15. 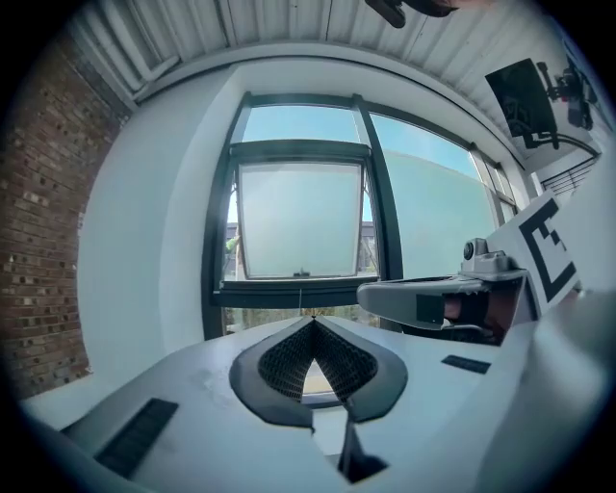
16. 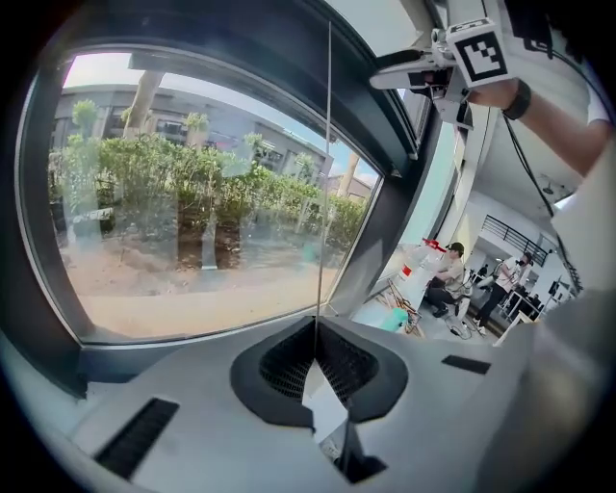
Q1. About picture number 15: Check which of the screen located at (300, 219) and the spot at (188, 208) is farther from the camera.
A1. The screen located at (300, 219)

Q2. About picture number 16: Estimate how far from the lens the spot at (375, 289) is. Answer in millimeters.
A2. ~933 mm

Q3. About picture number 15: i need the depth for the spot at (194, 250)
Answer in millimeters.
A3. ~535 mm

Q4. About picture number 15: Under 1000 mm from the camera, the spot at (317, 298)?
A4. Yes

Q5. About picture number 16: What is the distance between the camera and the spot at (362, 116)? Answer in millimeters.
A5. ~195 mm

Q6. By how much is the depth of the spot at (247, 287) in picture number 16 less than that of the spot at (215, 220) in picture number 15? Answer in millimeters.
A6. 270 mm

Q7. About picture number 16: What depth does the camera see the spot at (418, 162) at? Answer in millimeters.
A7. ~350 mm

